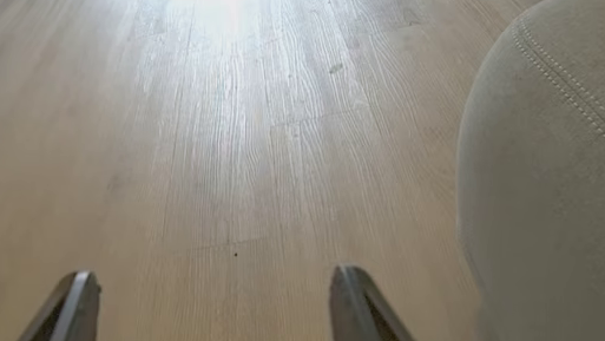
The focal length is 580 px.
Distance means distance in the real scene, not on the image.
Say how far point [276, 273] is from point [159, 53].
roughly 0.857 m
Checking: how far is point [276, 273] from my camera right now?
roughly 0.771 m
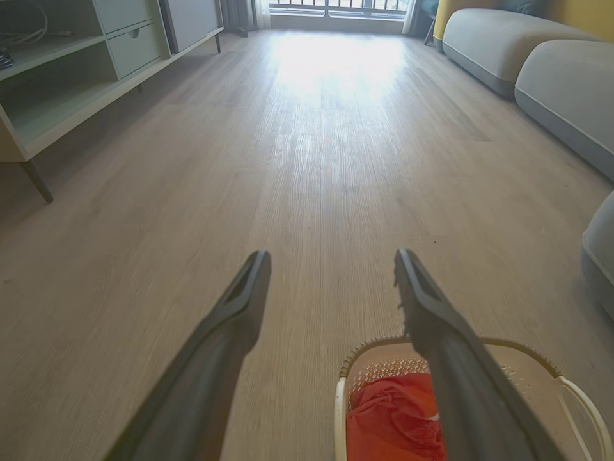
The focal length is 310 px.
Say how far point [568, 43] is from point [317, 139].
roughly 1.163 m
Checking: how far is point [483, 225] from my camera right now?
roughly 0.830 m
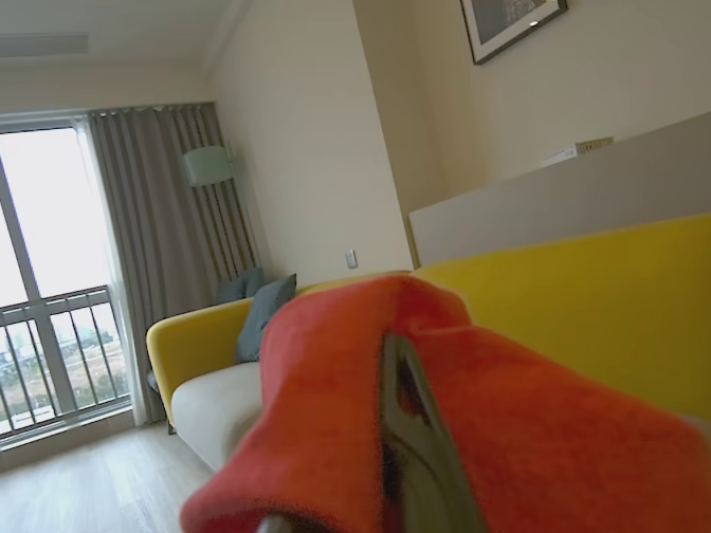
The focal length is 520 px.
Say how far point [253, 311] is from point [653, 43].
roughly 1.958 m
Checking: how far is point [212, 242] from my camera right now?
roughly 3.509 m
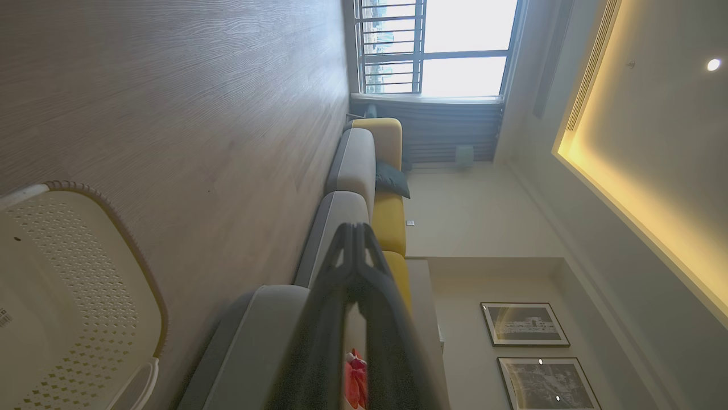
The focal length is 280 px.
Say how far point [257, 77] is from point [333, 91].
roughly 1.556 m
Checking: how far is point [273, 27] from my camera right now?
roughly 1.239 m
